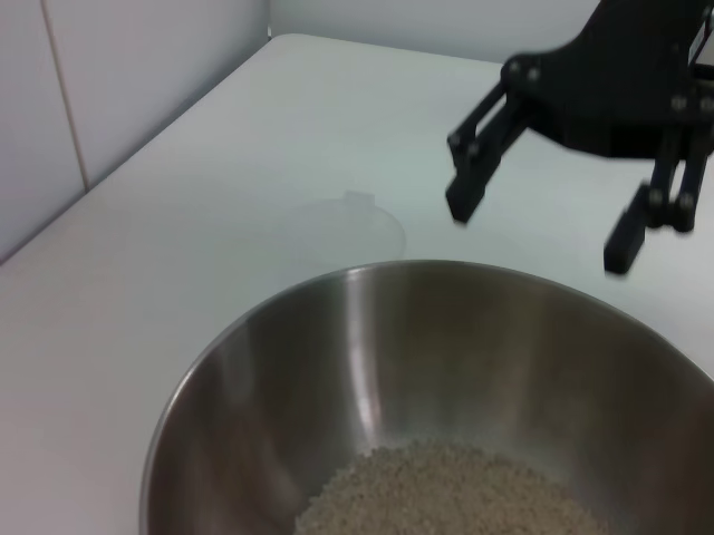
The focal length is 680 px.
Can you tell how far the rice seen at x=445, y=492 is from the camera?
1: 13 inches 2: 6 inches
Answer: 1
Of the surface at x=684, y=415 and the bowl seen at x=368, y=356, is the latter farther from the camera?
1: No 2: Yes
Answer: 2
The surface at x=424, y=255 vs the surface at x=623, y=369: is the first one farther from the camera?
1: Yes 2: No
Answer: 1
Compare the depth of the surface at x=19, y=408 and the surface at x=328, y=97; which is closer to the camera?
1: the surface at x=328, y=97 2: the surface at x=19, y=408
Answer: 2
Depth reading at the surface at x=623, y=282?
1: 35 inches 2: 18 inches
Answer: 2
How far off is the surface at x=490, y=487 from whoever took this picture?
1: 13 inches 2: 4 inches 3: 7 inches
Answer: 1
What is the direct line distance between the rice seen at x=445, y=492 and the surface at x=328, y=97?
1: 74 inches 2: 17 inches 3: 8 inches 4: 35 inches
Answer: 2
